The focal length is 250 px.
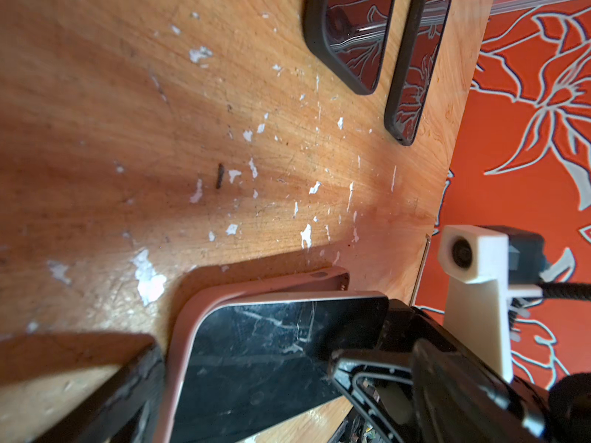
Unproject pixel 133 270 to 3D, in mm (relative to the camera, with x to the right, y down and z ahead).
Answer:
(-54, 15, 81)

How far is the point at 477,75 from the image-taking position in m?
0.61

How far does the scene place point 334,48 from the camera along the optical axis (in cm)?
11.9

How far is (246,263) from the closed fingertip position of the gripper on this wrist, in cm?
4.4

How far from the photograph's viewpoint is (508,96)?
1.890 ft

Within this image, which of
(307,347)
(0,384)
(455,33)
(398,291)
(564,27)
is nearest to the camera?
(0,384)

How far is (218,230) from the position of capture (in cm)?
10.5

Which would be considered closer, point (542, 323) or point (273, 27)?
point (273, 27)

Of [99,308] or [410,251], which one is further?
[410,251]

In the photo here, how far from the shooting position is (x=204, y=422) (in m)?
0.11

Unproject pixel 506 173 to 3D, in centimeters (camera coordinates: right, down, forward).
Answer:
(47.3, -10.3, 58.2)

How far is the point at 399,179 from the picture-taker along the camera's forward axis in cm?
29.4

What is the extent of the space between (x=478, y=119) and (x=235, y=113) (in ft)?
2.33

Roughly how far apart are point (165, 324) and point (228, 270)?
0.03m

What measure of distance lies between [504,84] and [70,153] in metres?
0.79

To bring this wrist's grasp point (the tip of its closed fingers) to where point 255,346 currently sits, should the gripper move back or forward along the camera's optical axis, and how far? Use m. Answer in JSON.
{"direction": "forward", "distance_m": 0.022}

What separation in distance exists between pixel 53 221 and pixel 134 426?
2.55 inches

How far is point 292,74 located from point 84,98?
86mm

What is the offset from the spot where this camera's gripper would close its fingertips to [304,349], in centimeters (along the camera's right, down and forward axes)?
(1.0, 2.1, 4.9)

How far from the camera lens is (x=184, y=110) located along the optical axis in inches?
3.22

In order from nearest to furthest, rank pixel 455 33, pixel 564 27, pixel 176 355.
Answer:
pixel 176 355, pixel 455 33, pixel 564 27

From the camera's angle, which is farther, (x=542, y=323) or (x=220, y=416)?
(x=542, y=323)

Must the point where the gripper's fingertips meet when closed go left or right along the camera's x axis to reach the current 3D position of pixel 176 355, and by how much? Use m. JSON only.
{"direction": "left", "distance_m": 0.040}

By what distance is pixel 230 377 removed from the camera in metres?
0.11

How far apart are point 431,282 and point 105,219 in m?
0.74

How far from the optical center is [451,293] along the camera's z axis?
0.19m

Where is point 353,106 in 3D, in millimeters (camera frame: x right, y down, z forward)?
(39, -74, 170)
